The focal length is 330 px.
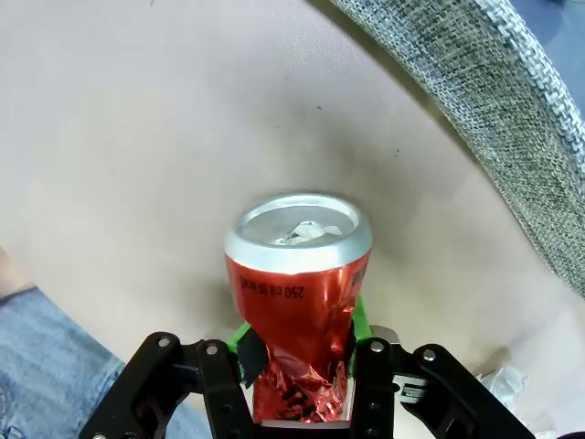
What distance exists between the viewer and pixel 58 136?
14.1 cm

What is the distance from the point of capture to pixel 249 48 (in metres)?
0.120

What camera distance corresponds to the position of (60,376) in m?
0.215

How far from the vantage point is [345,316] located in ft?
0.385

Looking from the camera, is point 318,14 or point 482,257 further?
point 482,257

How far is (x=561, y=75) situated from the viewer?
0.336ft

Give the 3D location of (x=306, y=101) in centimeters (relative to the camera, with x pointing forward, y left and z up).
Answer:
(12.7, -0.4, 4.9)

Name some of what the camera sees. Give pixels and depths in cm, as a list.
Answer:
- tan table [138,138]: 13.9 cm

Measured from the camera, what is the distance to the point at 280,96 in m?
0.127

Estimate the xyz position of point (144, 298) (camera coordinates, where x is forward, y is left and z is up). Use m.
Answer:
(0.177, 0.088, -0.043)

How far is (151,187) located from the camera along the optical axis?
0.148 meters

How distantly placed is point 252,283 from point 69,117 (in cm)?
13.0

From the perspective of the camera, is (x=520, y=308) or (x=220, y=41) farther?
(x=520, y=308)

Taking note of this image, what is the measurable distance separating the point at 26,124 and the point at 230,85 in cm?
12.8

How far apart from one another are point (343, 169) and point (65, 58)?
0.150 meters

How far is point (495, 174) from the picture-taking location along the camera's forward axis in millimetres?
122

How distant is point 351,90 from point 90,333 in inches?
9.00
